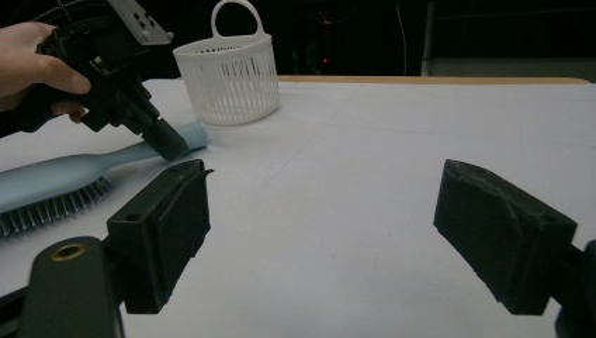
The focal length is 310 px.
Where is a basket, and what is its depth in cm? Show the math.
Position in the image: (229, 78)
Edge pixels: (184, 80), (271, 49)
Apparent size = √((271 - 184)² + (80 - 49)²) = 92 px
True size ≈ 11.6 cm
Depth = focal length · true size / apparent size = 310 · 11.6 / 92 = 39.1 cm
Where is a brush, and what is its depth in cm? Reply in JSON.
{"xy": [63, 175], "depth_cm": 26.4}
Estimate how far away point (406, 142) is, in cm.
30.0
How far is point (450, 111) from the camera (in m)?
0.35
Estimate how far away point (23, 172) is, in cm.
26.0
